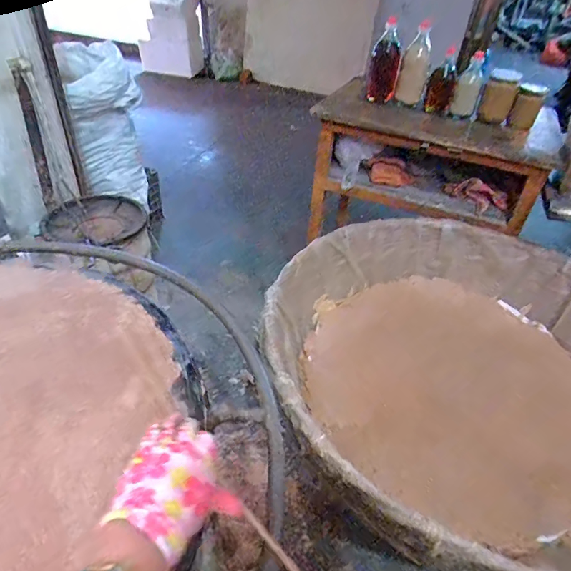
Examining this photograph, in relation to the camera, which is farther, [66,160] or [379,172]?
[66,160]

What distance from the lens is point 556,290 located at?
92.0 cm

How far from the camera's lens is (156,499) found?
33.0 centimetres

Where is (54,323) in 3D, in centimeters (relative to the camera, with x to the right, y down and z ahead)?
(-31.2, 5.2, 55.9)

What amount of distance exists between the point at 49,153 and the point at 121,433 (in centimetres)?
109.7

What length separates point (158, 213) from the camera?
1.95 m

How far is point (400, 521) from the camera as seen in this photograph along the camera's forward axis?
0.48m

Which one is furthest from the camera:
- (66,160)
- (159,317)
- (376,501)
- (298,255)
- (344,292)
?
(66,160)

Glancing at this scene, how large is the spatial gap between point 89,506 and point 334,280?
713 millimetres

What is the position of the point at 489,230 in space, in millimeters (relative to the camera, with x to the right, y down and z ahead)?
(471, -126, 956)

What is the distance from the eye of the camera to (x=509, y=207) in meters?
1.05

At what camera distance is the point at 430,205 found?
1080 millimetres

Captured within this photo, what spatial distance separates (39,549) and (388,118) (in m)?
1.06

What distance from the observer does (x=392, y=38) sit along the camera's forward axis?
1061mm

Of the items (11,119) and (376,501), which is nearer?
(376,501)

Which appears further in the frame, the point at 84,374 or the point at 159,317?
the point at 159,317

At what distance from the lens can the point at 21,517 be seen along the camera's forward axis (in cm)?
38.4

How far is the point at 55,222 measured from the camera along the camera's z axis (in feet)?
3.60

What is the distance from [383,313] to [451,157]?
40.8 centimetres

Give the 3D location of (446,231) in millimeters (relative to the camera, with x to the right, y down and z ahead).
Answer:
(395, -133, 1022)

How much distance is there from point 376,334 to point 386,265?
0.19 metres

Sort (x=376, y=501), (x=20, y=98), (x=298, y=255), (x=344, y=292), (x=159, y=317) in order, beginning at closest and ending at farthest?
(x=376, y=501), (x=159, y=317), (x=298, y=255), (x=344, y=292), (x=20, y=98)

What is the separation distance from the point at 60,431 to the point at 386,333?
782 mm
